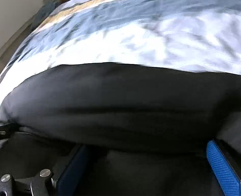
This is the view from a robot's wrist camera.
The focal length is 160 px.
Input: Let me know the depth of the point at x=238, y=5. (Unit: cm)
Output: 31.0 cm.
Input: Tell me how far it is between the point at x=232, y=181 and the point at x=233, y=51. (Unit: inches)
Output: Looks like 10.0 in.
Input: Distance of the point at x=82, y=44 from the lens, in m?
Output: Around 0.465 m.
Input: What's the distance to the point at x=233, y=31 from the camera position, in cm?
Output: Approximately 25.1 cm.
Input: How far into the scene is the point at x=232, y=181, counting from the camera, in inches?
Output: I'd say 2.3 in.
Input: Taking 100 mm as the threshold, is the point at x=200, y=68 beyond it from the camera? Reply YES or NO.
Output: YES
